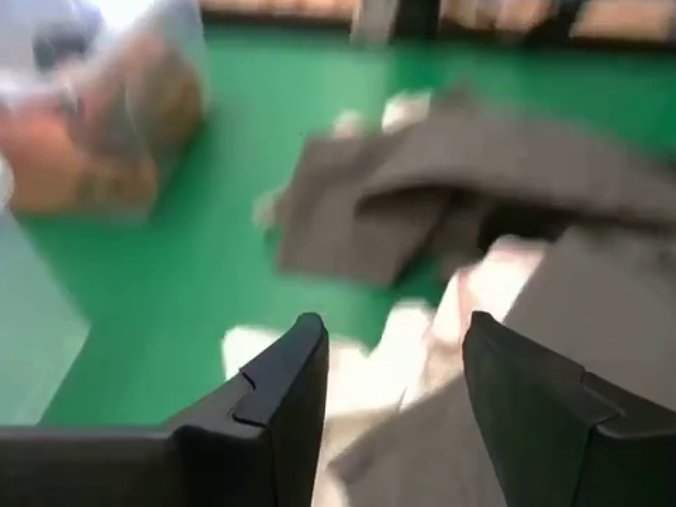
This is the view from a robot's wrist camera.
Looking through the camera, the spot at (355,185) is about 0.38 metres away.
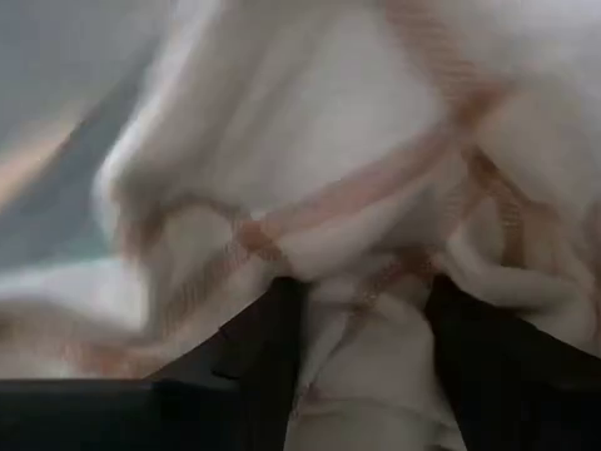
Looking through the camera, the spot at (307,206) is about 0.11 metres away.
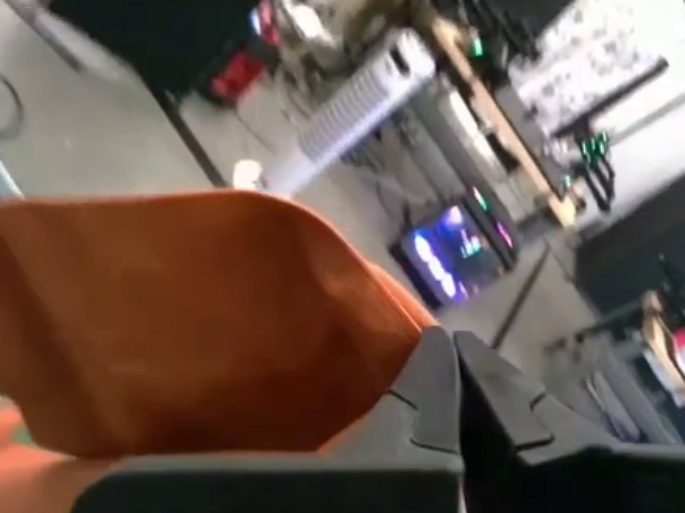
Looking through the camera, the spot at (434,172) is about 3.26 metres away.
